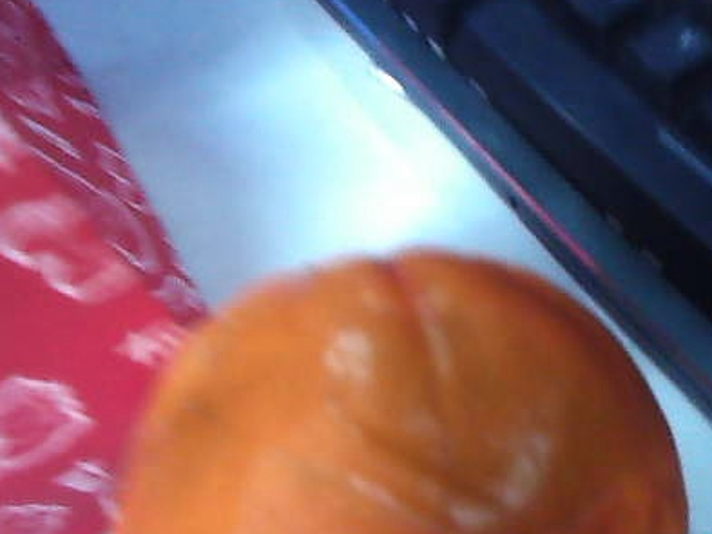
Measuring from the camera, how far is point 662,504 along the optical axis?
96 millimetres

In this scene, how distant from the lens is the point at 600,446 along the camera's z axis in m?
0.093

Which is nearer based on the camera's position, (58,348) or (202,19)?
(58,348)

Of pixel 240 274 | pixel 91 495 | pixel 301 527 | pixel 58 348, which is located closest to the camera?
pixel 301 527

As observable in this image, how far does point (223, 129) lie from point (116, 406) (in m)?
0.099

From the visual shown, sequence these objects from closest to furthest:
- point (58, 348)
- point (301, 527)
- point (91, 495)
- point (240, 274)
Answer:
point (301, 527)
point (58, 348)
point (91, 495)
point (240, 274)

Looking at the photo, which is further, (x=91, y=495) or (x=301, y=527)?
(x=91, y=495)

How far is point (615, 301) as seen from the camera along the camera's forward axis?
0.159m

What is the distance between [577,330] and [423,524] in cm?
3.3

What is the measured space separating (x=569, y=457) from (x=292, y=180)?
122mm

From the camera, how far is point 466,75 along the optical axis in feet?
0.573

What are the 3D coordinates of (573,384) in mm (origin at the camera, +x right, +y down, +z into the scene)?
(25, 14, 95)

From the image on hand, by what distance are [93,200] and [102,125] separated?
0.307 ft

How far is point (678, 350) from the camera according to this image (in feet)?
0.487

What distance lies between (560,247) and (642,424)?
0.074 meters

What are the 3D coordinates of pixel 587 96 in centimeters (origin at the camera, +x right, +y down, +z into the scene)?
(4.5, -3.3, 15.5)

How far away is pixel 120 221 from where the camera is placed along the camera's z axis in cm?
12.6

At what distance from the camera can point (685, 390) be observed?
15.7 centimetres

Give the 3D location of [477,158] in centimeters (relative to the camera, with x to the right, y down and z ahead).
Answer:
(2.7, -2.4, 18.3)

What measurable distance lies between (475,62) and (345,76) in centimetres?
5.0

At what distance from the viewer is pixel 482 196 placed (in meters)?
0.188

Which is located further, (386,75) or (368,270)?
(386,75)

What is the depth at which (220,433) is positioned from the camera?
0.094 meters
